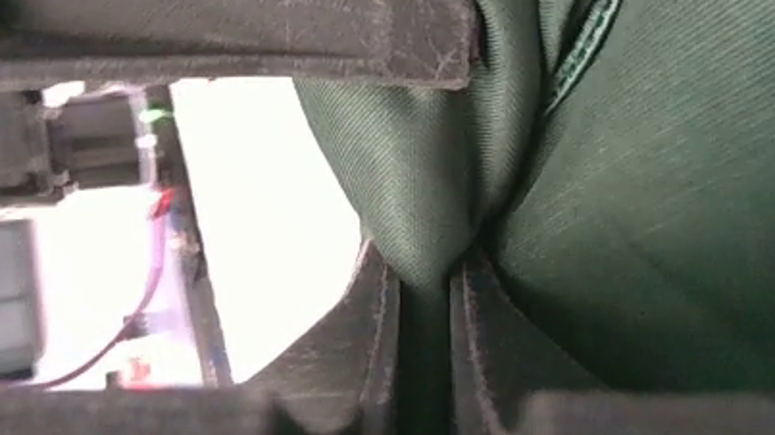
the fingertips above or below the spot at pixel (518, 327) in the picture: above
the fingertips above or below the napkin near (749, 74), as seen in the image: below
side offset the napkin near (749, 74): right by 1.5 inches
